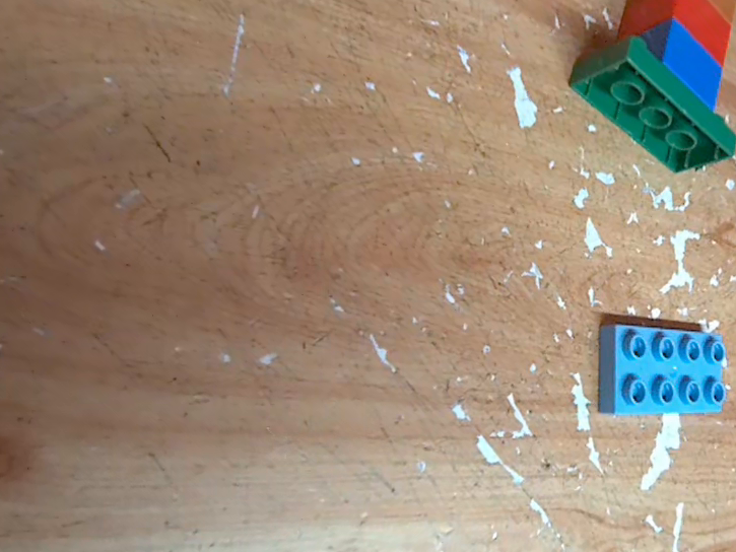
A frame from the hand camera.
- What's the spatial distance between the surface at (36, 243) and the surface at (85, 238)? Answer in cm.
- 0.9 centimeters
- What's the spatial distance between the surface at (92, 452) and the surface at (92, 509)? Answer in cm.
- 1.2 centimeters
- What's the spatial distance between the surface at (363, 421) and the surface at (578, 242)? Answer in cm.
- 10.1 centimeters
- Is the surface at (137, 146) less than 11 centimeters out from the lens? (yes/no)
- no
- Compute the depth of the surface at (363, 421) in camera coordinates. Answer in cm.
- 20.8 centimeters
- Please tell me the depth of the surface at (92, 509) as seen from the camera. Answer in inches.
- 7.1 inches
